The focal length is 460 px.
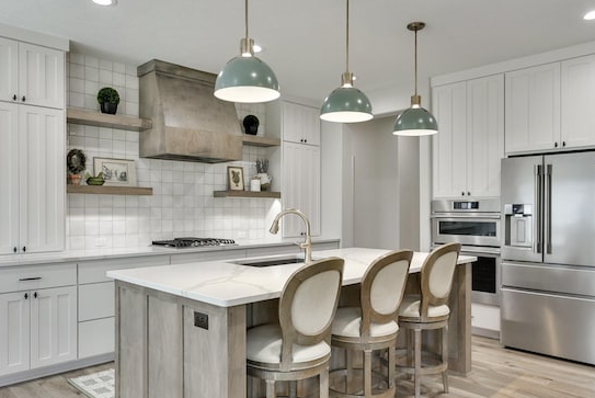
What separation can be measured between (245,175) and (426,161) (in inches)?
82.1

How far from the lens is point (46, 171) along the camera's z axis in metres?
3.60

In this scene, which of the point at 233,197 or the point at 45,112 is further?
the point at 233,197

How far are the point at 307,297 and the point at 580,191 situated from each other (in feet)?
9.56

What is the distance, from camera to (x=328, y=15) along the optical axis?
3.37 m

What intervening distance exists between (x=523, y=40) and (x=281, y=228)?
122 inches

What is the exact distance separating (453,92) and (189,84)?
8.87 feet

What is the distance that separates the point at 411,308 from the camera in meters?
3.06

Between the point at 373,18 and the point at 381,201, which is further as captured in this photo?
the point at 381,201

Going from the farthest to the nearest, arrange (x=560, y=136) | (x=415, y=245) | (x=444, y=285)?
(x=415, y=245) → (x=560, y=136) → (x=444, y=285)

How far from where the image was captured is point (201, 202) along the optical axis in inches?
198

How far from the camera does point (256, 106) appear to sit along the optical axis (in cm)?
570

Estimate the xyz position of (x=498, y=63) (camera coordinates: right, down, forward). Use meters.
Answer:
(1.93, -1.30, 4.49)

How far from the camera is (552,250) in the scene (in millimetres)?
3978

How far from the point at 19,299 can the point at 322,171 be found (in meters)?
3.78

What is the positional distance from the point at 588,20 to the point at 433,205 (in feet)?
6.98

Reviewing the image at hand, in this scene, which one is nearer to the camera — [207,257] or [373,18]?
[373,18]

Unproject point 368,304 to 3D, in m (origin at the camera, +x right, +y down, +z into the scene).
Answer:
(0.39, 0.58, 2.53)

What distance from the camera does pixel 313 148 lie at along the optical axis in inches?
233

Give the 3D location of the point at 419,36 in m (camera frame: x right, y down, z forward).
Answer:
(0.99, -1.32, 3.81)

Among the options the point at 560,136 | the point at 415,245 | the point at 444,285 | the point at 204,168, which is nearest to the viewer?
the point at 444,285

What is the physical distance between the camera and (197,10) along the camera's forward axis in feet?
10.7

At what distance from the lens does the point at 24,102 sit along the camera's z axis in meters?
3.50
